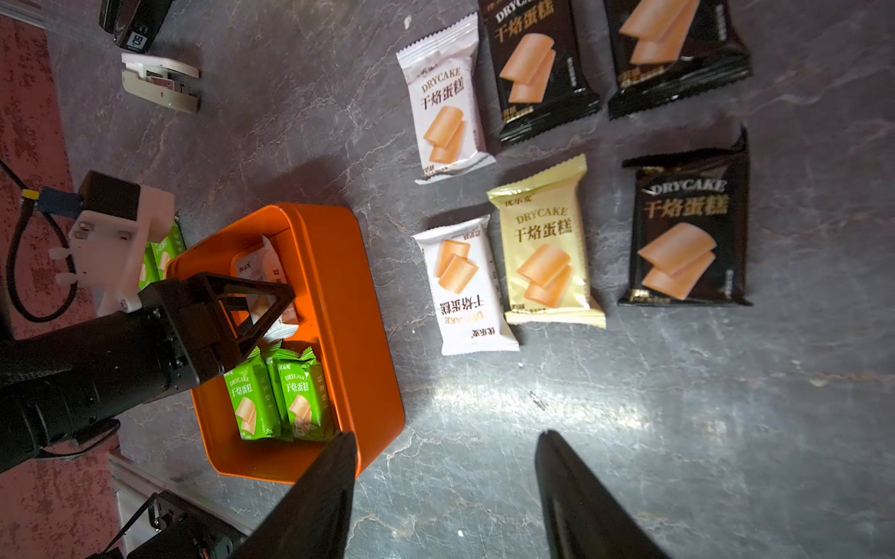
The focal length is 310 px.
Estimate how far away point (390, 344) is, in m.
0.255
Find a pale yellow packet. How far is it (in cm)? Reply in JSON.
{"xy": [545, 255], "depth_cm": 17.7}
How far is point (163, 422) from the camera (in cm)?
46.2
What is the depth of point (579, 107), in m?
0.167
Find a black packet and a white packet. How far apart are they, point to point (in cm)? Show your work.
Black packet: pixel (514, 18), depth ≈ 17.0 cm
White packet: pixel (473, 327), depth ≈ 20.3 cm
Offset across the image ≈ 16.2 cm
Depth offset = 20.3 - 17.0 = 3.3 cm
Straight-line distance = sqrt(offset across the image^2 + depth offset^2) = sqrt(16.2^2 + 3.3^2) = 16.5 cm
